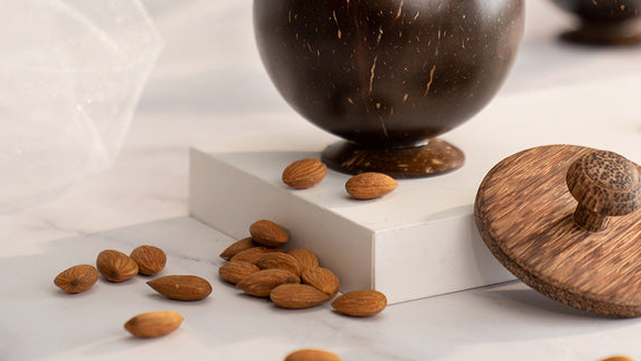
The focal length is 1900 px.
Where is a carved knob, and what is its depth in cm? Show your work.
Location: (602, 187)
Edges: (595, 230), (610, 151)
Size in the image = √((610 - 595)² + (230 - 151)²) = 80 px
True size ≈ 3.0 cm
Distance = focal length × true size / size in the image = 1900 × 3.0 / 80 = 71.2 cm
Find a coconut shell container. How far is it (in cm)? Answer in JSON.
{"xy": [389, 32], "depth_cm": 71.8}
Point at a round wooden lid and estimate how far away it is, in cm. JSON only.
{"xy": [587, 229], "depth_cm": 70.2}
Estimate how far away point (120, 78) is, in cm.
82.6
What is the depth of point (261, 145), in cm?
79.9
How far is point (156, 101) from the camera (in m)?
0.956
